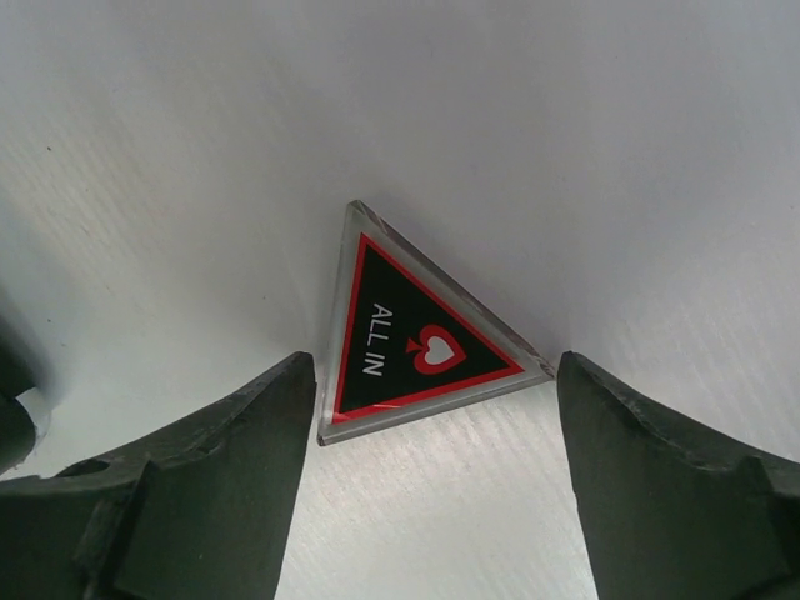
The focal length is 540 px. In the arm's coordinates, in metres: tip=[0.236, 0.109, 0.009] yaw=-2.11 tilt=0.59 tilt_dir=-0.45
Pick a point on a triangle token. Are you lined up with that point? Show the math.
Triangle token: at (424, 353)
Going straight down, the gripper lands at: (436, 361)
Offset right in the picture ≈ -0.003 m
Offset up in the picture ≈ 0.003 m
Picture right, in the arm's axes = (cos(yaw), sin(yaw)) = (cos(-2.11), sin(-2.11)) = (-0.513, -0.858)
Picture up, in the arm's axes = (-sin(yaw), cos(yaw)) = (0.858, -0.513)
Move = offset right * picture right + offset up * picture up = -0.003 * (-0.513, -0.858) + 0.003 * (0.858, -0.513) = (0.004, 0.001) m
New position = tip + move = (0.236, 0.109) + (0.004, 0.001) = (0.240, 0.110) m
Distance to move = sqrt(0.004^2 + 0.001^2) = 0.004 m
Lined up (within 0.02 m)? 0.004 < 0.02, so yes
